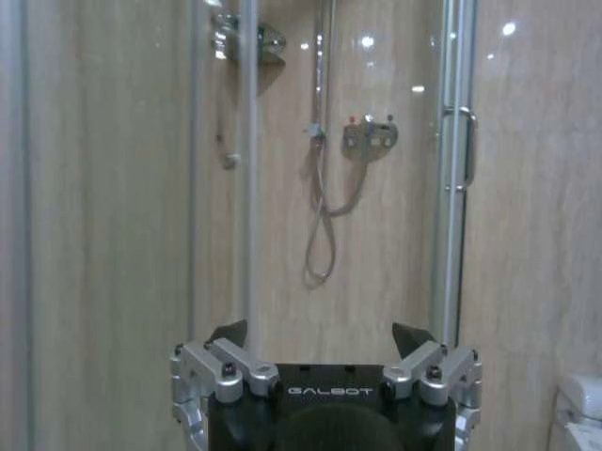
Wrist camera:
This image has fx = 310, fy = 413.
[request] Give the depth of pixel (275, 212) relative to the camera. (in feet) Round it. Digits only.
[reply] 4
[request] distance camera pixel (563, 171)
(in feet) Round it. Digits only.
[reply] 4
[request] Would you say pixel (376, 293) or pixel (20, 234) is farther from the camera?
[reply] pixel (376, 293)
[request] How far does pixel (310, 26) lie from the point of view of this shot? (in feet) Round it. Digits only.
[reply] 4
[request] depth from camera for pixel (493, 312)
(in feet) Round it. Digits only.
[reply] 4
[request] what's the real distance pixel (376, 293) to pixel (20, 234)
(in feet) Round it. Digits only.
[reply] 3
